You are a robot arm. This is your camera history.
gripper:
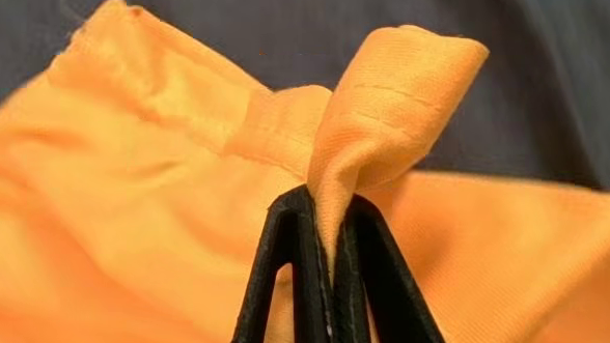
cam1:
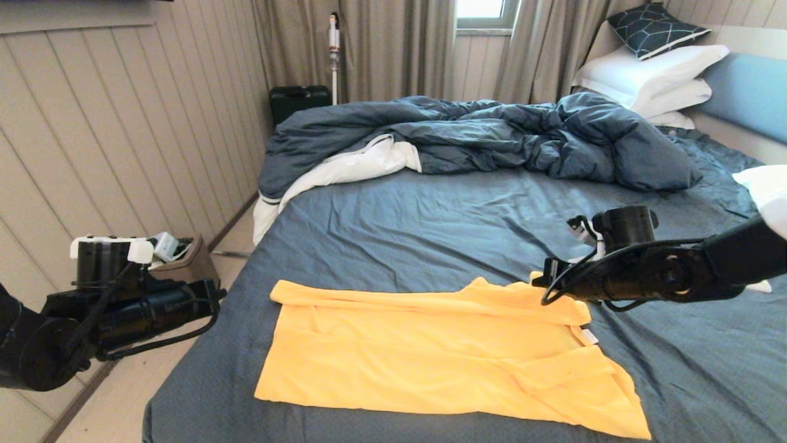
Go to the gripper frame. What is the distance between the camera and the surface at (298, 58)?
0.197 metres
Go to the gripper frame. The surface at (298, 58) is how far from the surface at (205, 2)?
0.034 metres
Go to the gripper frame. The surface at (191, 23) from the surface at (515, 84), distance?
0.095 metres
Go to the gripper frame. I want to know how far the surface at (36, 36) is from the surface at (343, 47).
0.103 metres
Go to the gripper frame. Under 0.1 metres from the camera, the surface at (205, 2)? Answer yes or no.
no
